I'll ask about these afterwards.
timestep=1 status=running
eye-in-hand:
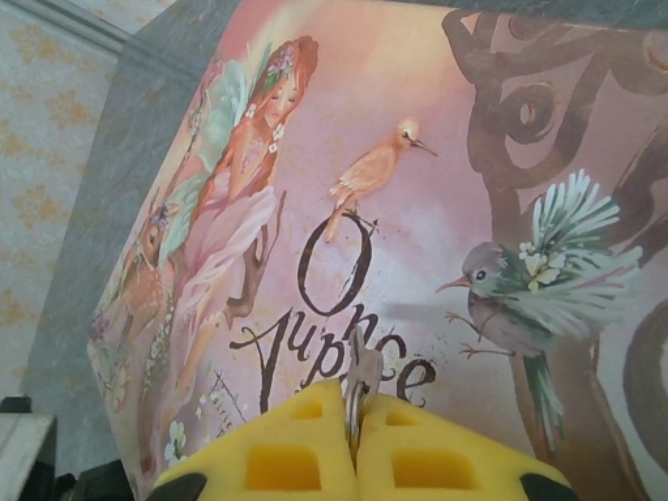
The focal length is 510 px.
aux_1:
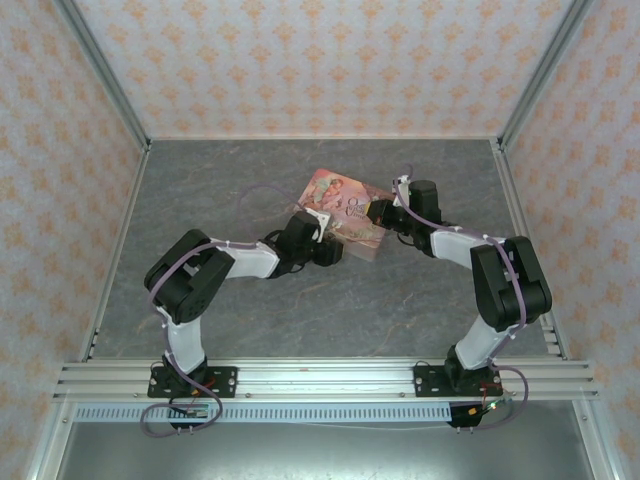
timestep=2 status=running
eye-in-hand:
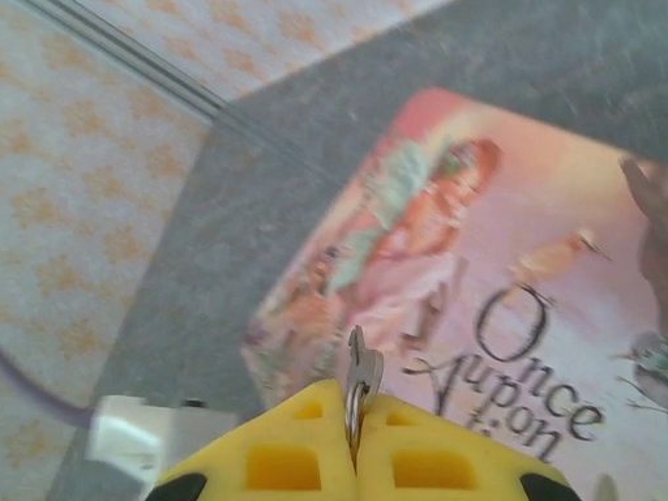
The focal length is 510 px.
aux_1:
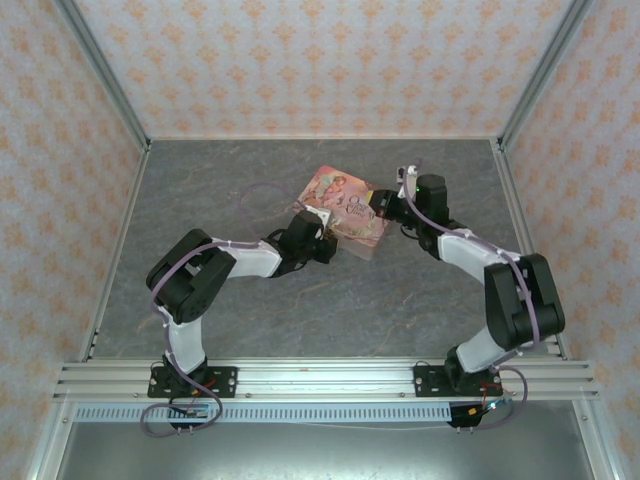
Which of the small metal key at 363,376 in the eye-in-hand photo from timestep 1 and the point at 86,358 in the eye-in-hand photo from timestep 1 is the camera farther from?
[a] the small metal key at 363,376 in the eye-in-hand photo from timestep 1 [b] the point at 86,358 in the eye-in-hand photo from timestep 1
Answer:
[b] the point at 86,358 in the eye-in-hand photo from timestep 1
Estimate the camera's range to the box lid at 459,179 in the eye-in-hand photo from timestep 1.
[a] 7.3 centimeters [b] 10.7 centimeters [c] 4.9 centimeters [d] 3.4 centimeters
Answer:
[b] 10.7 centimeters
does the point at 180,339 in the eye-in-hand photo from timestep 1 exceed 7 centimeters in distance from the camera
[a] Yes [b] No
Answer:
[a] Yes
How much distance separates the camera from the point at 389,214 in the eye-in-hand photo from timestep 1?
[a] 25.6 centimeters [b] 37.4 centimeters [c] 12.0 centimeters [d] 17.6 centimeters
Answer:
[c] 12.0 centimeters
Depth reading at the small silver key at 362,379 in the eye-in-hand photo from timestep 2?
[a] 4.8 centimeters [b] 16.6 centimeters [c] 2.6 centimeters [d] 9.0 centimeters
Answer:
[d] 9.0 centimeters
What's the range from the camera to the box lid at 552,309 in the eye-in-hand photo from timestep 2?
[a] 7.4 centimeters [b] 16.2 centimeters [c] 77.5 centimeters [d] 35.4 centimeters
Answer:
[b] 16.2 centimeters
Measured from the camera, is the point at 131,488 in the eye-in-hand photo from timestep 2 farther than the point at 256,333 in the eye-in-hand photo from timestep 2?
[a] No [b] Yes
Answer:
[b] Yes
